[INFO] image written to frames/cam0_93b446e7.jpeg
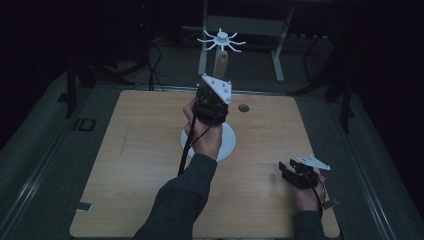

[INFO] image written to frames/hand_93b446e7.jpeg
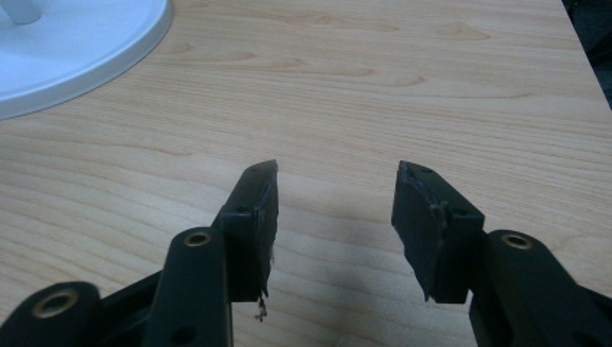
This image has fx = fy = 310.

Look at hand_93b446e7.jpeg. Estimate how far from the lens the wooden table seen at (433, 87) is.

around 7.9 inches

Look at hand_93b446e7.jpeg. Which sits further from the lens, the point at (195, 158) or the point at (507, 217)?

the point at (195, 158)

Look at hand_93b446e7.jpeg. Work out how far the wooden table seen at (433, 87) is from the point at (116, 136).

around 7.7 inches

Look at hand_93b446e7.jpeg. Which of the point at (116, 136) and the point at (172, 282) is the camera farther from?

the point at (116, 136)

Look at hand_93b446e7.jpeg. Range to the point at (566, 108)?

around 7.3 inches

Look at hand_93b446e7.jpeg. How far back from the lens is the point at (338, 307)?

around 4.8 inches

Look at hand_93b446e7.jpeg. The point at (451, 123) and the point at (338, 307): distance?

around 4.8 inches

